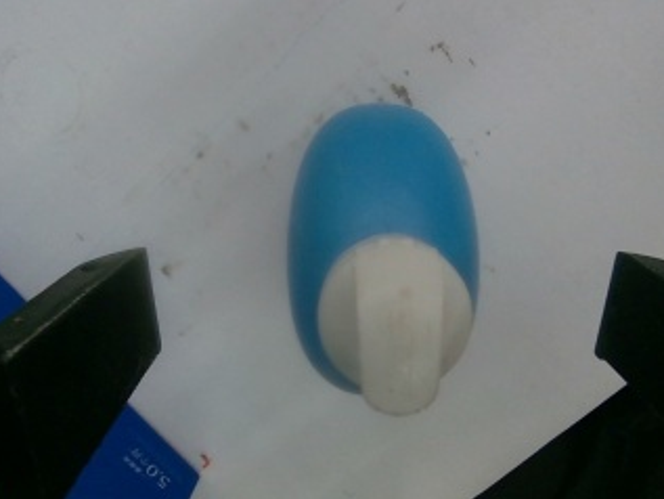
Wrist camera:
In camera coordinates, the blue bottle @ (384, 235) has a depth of 10 centimeters.
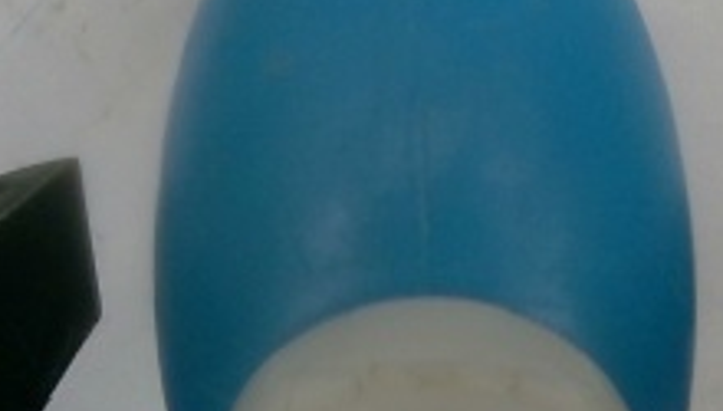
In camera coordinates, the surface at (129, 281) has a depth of 24 centimeters.
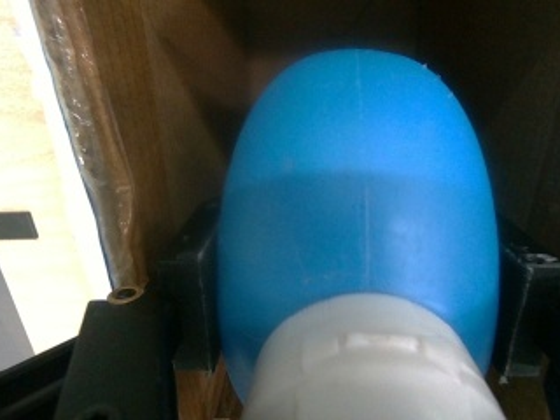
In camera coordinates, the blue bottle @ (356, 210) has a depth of 7 centimeters.
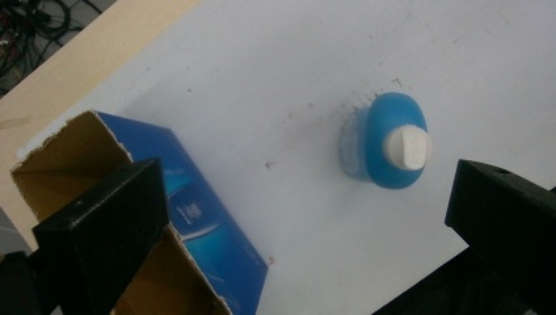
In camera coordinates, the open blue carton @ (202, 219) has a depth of 31 centimeters.
